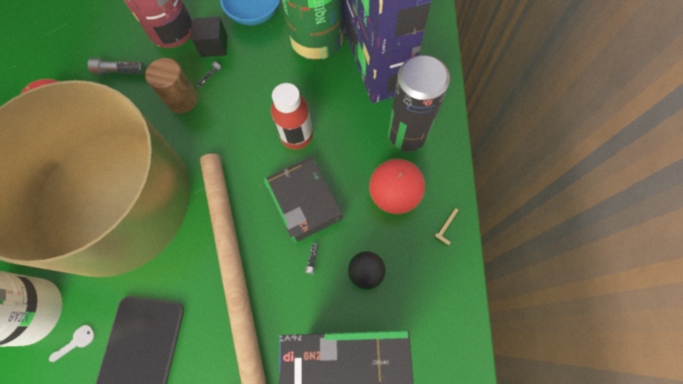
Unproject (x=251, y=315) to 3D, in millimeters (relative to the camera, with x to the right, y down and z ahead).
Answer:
(-100, 139, 463)

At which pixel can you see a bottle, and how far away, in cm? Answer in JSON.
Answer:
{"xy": [291, 116], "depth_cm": 47.4}

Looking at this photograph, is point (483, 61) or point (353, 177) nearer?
point (353, 177)

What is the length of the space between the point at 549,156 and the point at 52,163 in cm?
82.0

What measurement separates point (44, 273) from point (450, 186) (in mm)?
507

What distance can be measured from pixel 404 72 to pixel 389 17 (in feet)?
0.18

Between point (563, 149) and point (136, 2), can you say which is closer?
point (136, 2)

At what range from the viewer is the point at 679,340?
485 millimetres

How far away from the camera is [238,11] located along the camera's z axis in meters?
0.61

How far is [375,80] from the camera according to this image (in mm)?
513

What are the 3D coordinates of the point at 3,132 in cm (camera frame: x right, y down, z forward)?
(-37.5, -6.5, 45.8)

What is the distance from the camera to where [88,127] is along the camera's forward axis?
1.735 ft

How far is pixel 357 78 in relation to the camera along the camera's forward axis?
0.58 meters

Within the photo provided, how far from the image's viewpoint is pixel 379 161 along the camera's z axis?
0.54m

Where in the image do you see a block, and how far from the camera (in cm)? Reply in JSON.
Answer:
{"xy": [210, 36], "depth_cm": 56.2}

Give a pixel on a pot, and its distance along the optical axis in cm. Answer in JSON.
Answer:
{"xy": [85, 181], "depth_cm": 53.2}

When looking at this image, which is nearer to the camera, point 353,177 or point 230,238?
point 230,238

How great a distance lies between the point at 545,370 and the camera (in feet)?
2.70

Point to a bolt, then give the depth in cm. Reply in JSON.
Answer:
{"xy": [214, 68], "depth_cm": 57.7}

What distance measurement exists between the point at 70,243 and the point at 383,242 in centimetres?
38.3

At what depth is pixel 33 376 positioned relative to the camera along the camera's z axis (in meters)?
0.46
